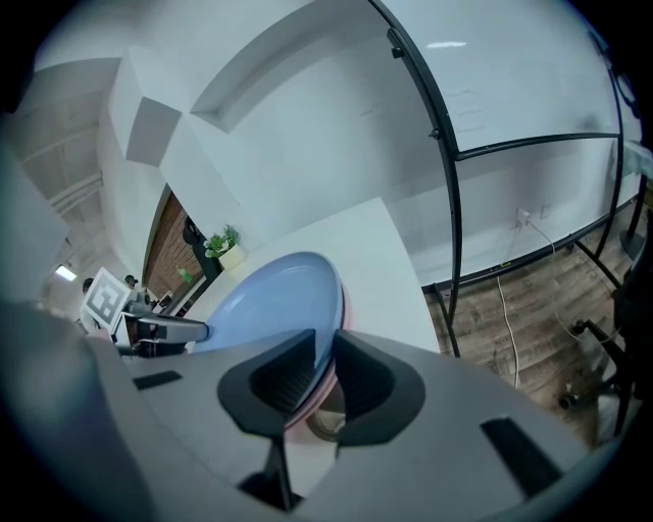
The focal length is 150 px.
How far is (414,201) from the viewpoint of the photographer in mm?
594

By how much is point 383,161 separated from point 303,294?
60.9 cm

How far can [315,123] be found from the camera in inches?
19.79

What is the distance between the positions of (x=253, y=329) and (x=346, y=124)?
697 mm

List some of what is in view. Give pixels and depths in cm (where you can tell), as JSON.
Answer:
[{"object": "blue plate", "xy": [271, 305], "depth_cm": 20.2}, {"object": "black-framed board", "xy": [459, 153]}]

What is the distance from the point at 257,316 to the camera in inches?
8.01

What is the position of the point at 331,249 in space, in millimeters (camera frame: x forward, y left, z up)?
(346, -12, 15)

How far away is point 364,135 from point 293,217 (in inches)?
19.69

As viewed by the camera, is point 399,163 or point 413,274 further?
point 399,163

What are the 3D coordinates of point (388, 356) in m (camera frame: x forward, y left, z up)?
(0.067, -0.032, -0.051)

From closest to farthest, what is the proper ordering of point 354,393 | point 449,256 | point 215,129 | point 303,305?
point 354,393 < point 303,305 < point 215,129 < point 449,256

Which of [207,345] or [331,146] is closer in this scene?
[207,345]

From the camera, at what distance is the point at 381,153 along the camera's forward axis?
522mm

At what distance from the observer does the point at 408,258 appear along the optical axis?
214 millimetres

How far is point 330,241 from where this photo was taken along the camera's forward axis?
1.262 ft

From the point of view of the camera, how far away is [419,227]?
65.5cm

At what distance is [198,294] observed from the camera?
122.5 cm

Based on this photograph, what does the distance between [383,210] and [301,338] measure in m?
0.374
